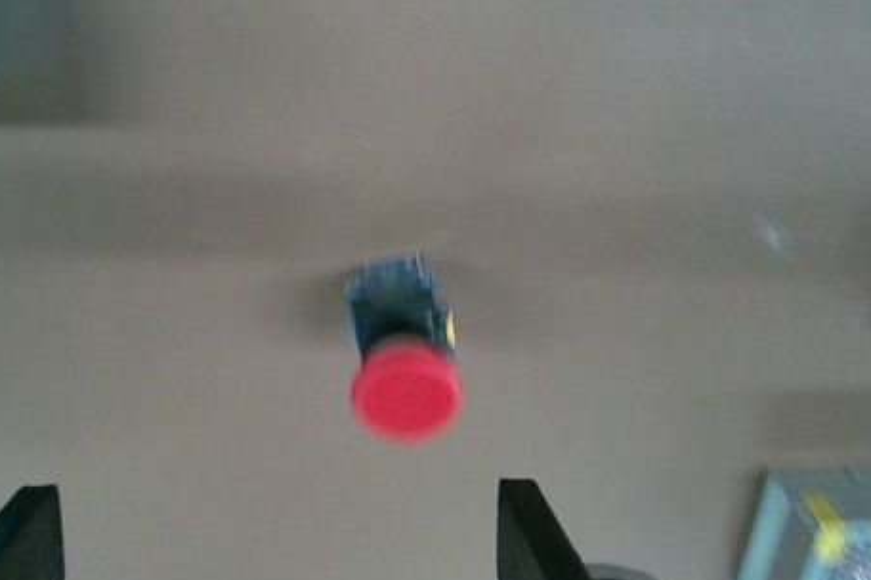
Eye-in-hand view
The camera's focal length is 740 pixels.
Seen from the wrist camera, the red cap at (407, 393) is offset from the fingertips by 3.6 centimeters right.
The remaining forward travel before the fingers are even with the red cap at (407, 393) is 8.6 centimeters.
